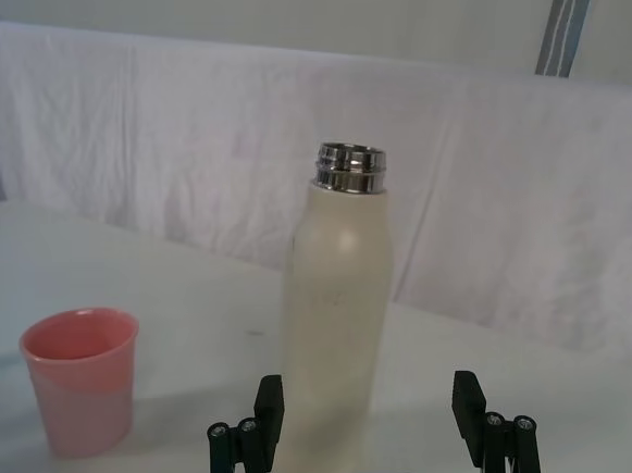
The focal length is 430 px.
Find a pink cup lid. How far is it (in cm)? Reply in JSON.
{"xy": [83, 381], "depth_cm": 26.4}
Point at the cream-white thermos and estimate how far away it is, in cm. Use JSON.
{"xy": [339, 308], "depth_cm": 23.7}
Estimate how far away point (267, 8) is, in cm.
81.2
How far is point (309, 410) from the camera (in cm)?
25.9
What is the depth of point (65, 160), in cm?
80.6
